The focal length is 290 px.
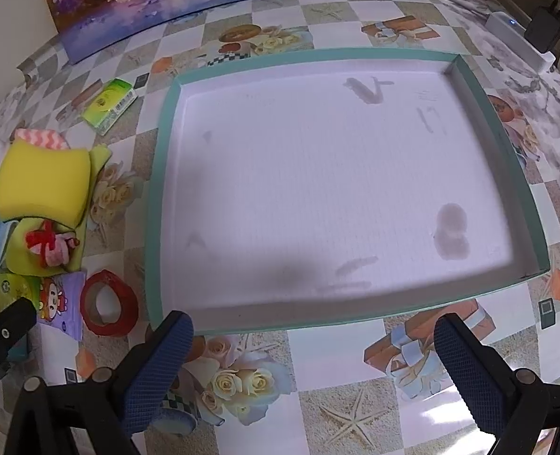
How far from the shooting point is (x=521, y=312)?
16.5 centimetres

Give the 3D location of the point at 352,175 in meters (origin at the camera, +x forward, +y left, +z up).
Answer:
(0.217, -0.056, 0.040)

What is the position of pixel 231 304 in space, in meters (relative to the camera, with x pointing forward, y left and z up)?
(0.199, 0.035, -0.054)

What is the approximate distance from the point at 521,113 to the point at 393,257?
240mm

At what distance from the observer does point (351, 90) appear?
24.5cm

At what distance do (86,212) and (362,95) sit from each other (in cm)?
29.3

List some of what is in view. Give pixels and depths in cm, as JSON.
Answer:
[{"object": "teal-rimmed tray", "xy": [159, 198], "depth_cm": 21.1}]

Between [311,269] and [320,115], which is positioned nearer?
[311,269]

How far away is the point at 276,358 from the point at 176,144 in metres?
0.198

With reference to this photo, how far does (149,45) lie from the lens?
1.072 ft

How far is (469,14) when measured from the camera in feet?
0.938

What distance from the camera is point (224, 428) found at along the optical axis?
0.172 metres

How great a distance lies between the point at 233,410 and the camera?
176 mm

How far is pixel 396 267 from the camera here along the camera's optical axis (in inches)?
7.53

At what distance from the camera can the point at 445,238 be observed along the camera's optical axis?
0.630 feet

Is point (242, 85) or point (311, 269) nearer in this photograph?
point (311, 269)

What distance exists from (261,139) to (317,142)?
0.047 meters

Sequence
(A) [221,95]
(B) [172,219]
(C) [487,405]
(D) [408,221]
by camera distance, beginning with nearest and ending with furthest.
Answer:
1. (C) [487,405]
2. (D) [408,221]
3. (B) [172,219]
4. (A) [221,95]
